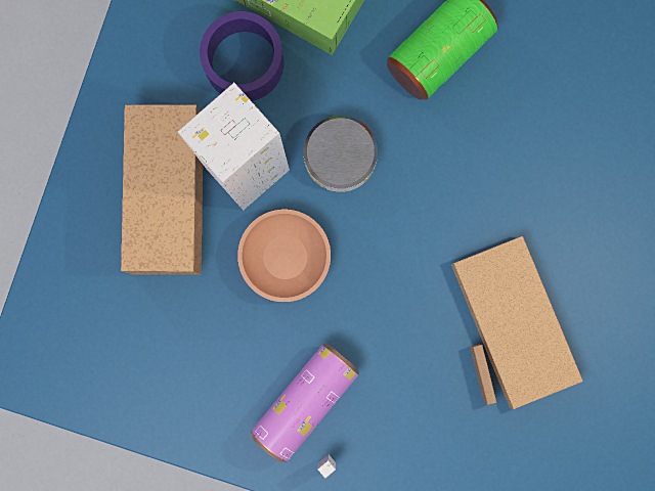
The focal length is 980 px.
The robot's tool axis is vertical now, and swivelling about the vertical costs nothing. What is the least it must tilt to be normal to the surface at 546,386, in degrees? 0
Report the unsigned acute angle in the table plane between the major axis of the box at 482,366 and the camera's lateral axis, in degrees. 76
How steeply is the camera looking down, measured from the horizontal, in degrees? 85
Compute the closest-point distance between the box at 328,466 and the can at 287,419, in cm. 2.9
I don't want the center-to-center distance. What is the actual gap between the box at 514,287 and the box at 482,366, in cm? 0.5
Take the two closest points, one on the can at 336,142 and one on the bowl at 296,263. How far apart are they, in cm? 4.0
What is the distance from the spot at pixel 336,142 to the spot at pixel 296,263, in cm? 14.7
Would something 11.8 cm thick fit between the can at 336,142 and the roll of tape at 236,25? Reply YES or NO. NO
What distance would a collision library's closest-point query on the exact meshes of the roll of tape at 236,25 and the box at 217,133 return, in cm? 3.3
